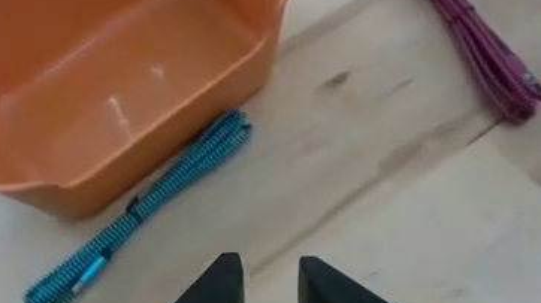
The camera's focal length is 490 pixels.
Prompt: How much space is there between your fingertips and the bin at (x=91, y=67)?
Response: About 10.8 inches.

